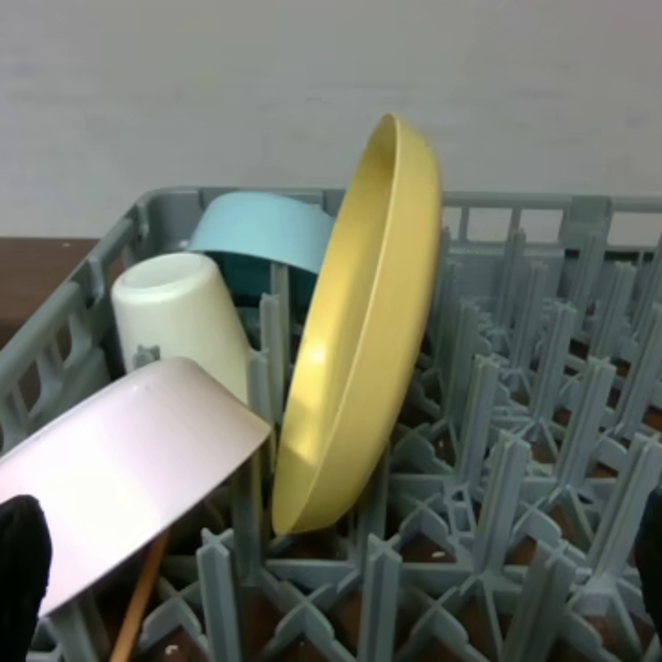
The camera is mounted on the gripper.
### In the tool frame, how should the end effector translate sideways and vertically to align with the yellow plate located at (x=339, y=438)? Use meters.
You'd move 0.002 meters to the right and 0.037 meters down.

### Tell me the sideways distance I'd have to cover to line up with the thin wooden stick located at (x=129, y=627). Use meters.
It's 0.080 meters to the left.

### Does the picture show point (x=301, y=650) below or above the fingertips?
In the picture, point (x=301, y=650) is below the fingertips.

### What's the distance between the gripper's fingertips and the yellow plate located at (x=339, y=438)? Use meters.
approx 0.091 meters

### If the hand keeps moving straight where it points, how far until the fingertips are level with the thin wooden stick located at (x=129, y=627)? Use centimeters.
It's 9.1 centimeters.

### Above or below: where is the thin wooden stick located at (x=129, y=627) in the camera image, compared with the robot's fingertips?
In the camera image, the thin wooden stick located at (x=129, y=627) is below the robot's fingertips.

